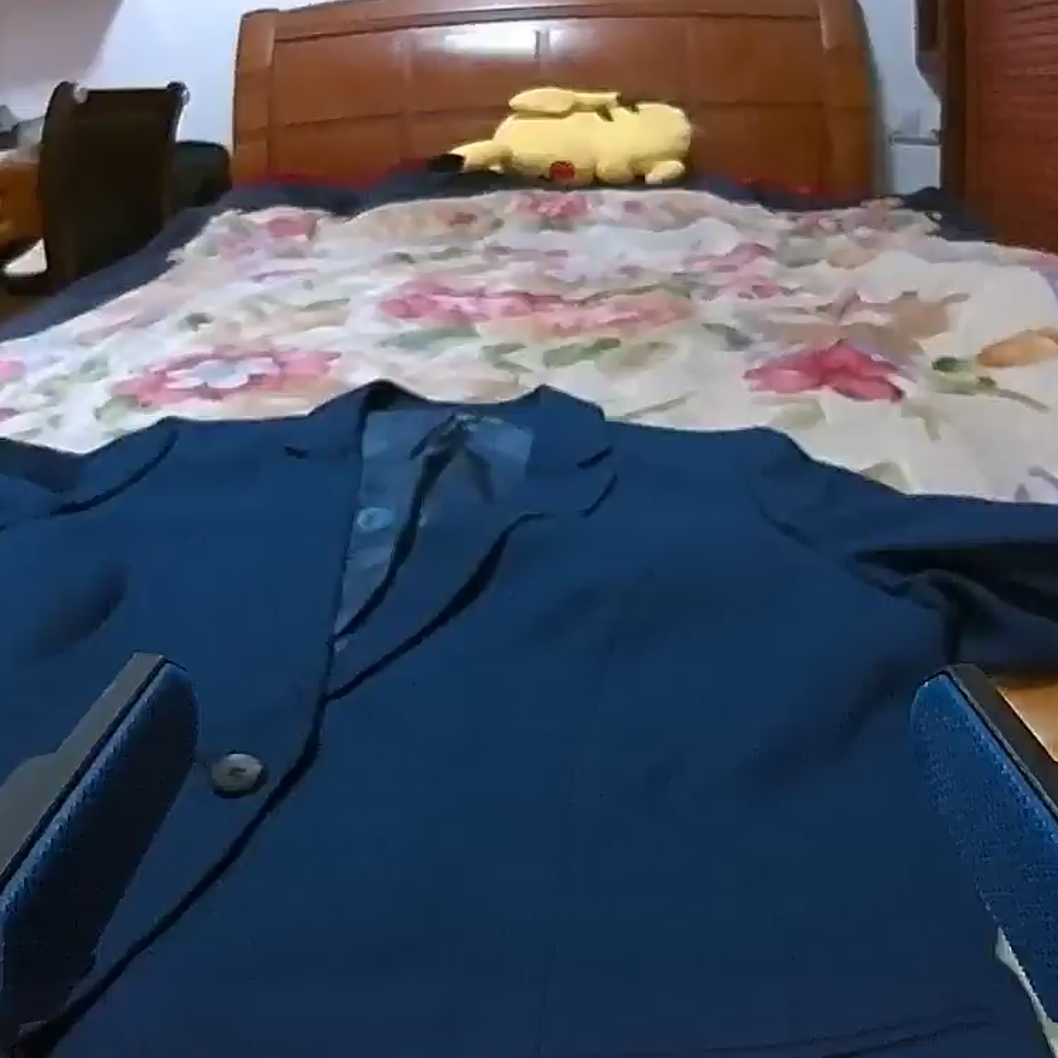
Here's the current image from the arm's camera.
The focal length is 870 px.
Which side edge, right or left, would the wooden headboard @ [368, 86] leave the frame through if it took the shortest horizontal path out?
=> left
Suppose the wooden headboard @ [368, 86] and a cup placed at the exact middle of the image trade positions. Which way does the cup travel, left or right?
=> left
